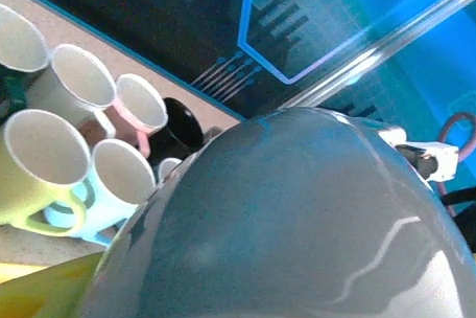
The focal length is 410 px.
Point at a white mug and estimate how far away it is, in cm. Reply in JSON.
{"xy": [75, 78], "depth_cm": 46.9}
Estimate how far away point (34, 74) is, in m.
0.398
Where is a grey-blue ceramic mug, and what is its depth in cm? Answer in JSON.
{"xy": [293, 256], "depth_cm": 5.6}
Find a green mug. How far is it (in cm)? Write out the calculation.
Location: (38, 158)
Edges: (21, 228), (30, 110)
Apparent size = sqrt((30 - 21)^2 + (228 - 110)^2) = 118 px
Actual size ≈ 11.8 cm
Depth = focal length * actual size / apparent size = 410 * 11.8 / 118 = 41.0 cm
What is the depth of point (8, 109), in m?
0.374
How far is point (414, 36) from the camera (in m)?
1.009
